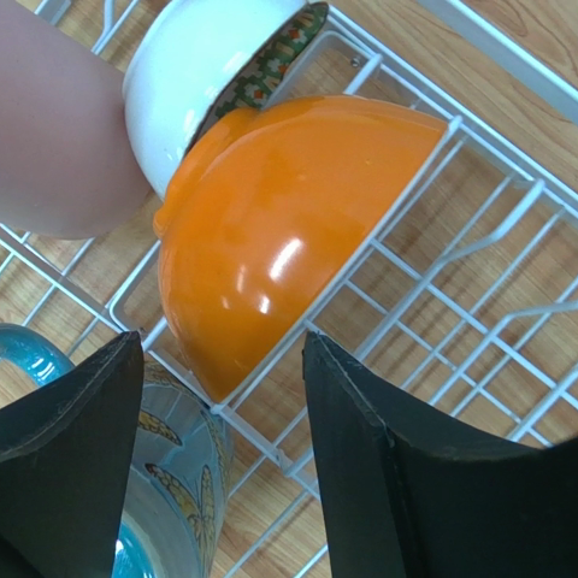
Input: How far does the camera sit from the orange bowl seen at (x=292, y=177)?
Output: It's about 13.6 centimetres away.
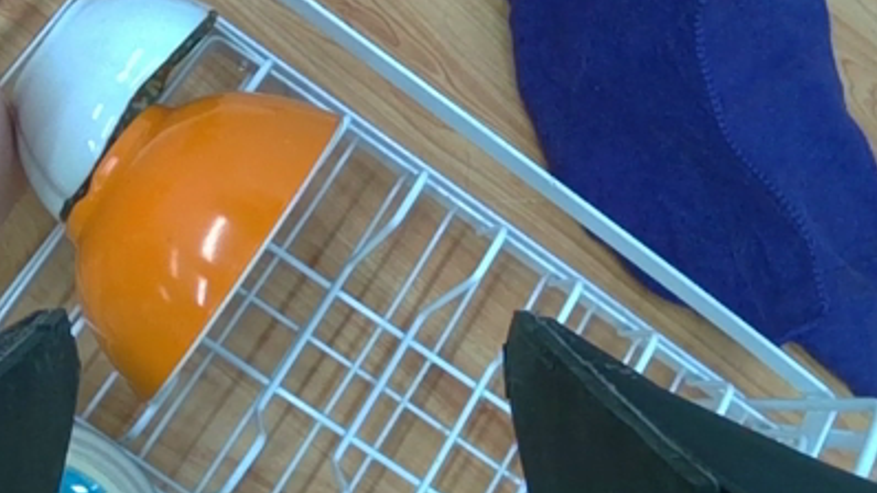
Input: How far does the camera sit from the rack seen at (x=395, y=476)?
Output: It's about 43.2 centimetres away.
